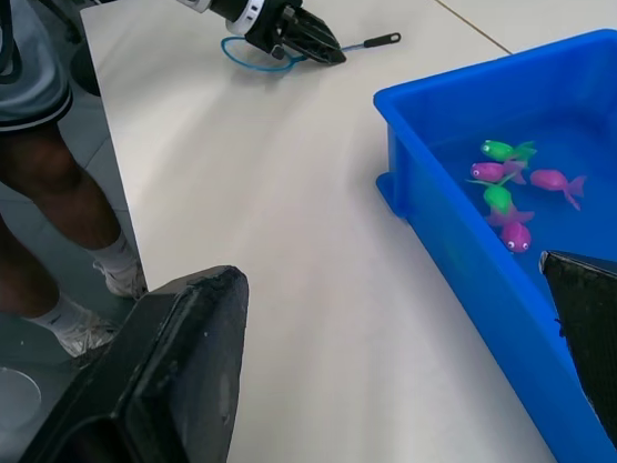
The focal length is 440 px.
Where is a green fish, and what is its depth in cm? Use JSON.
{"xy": [499, 151], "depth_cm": 31.2}
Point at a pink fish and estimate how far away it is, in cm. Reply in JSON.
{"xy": [548, 179], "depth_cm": 30.1}
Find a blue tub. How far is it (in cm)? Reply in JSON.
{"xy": [610, 114], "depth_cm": 33.1}
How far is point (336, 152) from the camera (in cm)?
38.3
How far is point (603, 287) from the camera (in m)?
0.07
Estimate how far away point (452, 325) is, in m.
0.27
